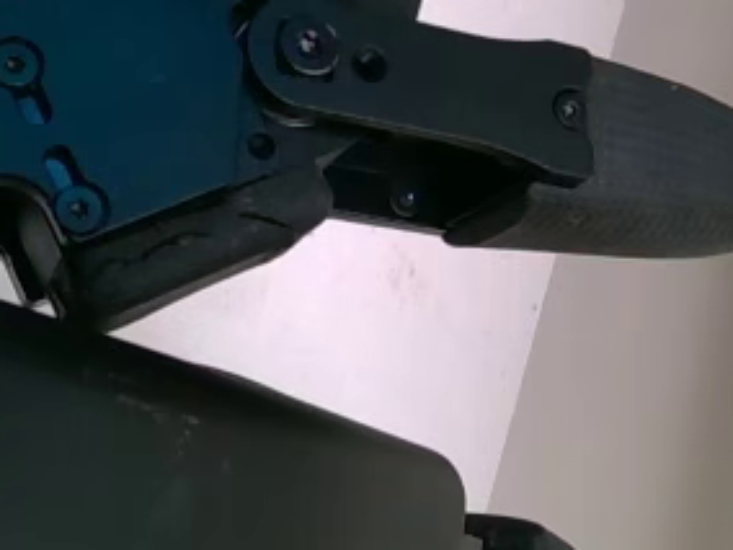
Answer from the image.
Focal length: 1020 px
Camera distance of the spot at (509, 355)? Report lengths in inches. Somewhere near 29.6 in.
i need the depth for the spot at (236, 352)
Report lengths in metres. I'd say 0.418 m.
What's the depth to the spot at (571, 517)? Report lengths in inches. Roughly 33.0 in.
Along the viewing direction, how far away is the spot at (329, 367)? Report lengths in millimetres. Its depth is about 495 mm.
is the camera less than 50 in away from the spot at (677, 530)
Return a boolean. True
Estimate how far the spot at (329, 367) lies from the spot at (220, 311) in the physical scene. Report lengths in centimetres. Close to 10.5 cm.
